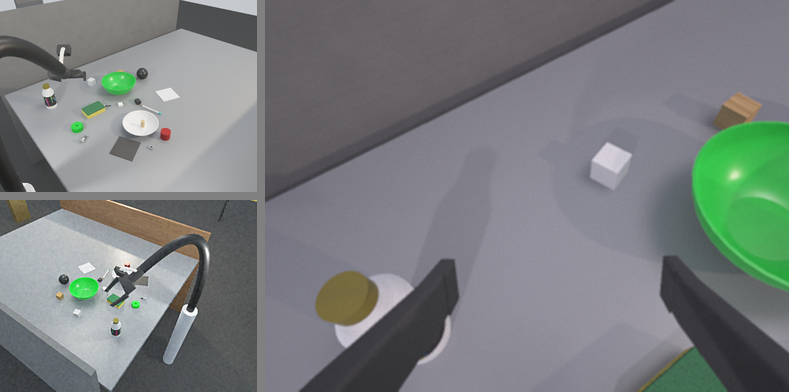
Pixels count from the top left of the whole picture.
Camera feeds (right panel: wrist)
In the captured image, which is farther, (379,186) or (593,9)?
(593,9)

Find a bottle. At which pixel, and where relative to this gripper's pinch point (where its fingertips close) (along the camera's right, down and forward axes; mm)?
(366,305), offset (-110, 24, 36)

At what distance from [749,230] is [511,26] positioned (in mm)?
434

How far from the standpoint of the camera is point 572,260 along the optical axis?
316mm

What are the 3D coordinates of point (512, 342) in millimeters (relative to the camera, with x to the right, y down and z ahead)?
(-13, 130, 281)

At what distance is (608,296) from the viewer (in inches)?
11.51

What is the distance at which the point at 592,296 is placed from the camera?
0.294 metres

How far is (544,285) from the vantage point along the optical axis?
0.305m

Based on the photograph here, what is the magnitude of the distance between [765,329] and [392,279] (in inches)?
12.21

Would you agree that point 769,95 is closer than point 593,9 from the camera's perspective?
Yes

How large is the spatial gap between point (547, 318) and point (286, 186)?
16.57 inches

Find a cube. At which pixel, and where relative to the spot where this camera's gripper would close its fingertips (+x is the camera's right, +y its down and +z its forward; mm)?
(610,165), offset (75, -73, 178)

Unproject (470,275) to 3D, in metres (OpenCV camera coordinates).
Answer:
(-0.055, 0.080, 0.320)

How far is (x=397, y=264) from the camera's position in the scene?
33.6 cm

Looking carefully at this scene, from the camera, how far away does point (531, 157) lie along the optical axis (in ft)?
1.299

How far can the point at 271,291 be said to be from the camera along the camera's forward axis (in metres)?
0.336

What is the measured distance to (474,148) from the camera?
16.30 inches

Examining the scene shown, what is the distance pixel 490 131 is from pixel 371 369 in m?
0.357
